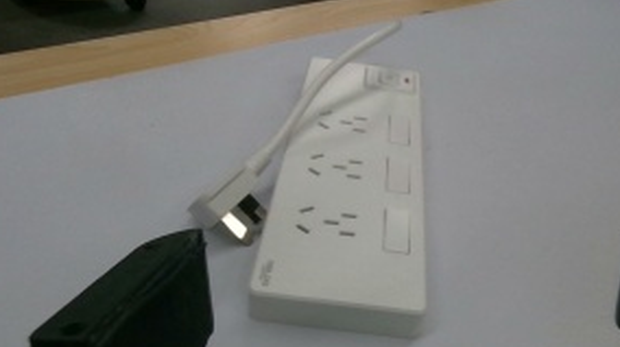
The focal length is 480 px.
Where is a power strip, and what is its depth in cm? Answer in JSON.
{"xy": [339, 260], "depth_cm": 23.9}
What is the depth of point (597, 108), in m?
0.413
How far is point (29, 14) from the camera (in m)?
1.586
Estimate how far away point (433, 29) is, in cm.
47.2
